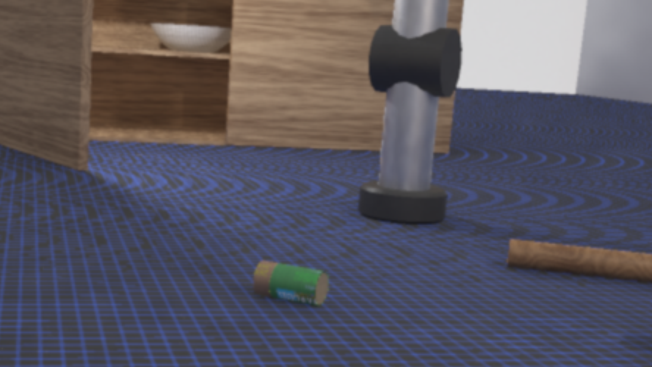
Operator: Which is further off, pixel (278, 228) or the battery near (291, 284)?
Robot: pixel (278, 228)
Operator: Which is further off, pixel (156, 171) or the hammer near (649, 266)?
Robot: pixel (156, 171)
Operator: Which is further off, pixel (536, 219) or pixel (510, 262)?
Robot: pixel (536, 219)
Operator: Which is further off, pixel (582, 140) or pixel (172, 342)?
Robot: pixel (582, 140)
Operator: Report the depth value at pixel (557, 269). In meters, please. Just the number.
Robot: 0.881
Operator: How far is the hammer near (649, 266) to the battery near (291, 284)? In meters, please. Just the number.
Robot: 0.342
